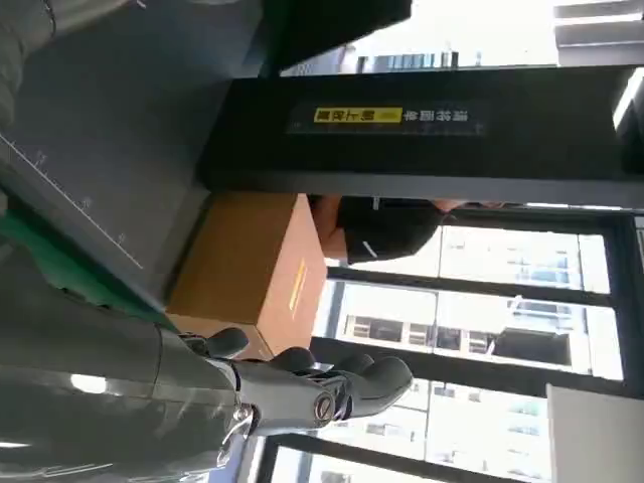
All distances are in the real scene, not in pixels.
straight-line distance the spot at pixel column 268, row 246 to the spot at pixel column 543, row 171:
0.296 m
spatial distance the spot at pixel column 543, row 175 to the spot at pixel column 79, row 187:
0.395 m
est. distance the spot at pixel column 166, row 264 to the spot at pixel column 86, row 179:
0.149 m
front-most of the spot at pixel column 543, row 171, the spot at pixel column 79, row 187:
the spot at pixel column 79, row 187
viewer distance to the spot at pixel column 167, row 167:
0.434 m
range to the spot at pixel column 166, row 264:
0.456 m
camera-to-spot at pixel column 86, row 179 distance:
0.327 m
